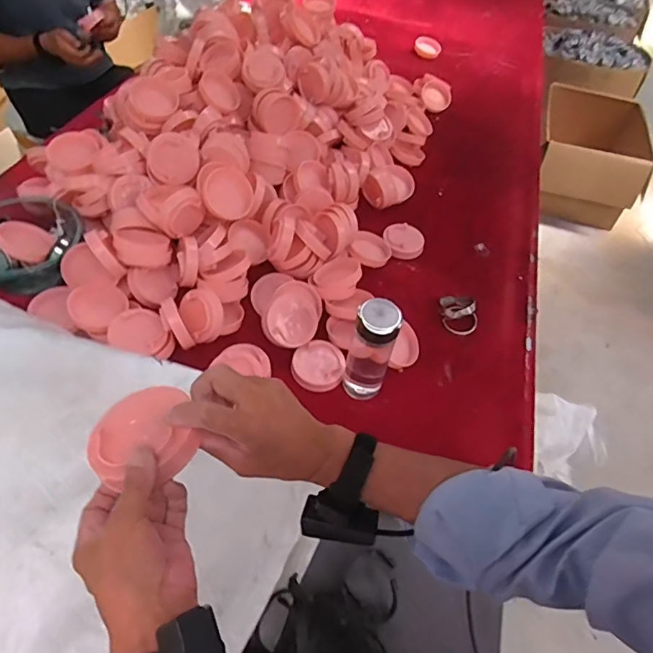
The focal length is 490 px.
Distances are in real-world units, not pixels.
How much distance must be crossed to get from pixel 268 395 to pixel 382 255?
741mm

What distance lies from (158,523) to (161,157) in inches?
30.24

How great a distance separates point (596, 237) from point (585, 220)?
111 millimetres

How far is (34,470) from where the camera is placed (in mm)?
636

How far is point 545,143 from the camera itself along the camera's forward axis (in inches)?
93.83

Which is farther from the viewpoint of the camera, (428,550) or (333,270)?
(333,270)

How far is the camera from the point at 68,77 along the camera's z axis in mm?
1792

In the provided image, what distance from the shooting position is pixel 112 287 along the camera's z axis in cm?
91.6

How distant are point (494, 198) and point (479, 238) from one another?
194 millimetres

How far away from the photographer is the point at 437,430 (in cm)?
88.8

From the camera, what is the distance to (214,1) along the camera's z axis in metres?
2.036

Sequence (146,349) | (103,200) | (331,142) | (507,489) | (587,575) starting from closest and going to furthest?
1. (587,575)
2. (507,489)
3. (146,349)
4. (103,200)
5. (331,142)

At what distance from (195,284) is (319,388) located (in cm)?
31.5

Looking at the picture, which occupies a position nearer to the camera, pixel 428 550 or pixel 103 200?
pixel 428 550

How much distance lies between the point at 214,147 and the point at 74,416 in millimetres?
599

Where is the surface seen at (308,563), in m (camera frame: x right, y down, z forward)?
(-0.025, 0.327, 0.692)

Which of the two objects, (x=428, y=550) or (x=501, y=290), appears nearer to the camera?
(x=428, y=550)

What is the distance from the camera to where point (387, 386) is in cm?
90.4

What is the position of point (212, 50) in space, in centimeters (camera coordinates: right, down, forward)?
(-28.9, -70.3, 121.7)

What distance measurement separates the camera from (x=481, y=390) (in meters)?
0.919

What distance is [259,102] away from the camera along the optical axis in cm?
115.8

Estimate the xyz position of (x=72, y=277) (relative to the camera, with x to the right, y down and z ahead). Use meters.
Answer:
(-0.463, -0.091, 0.896)

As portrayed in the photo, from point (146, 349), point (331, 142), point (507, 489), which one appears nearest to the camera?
point (507, 489)
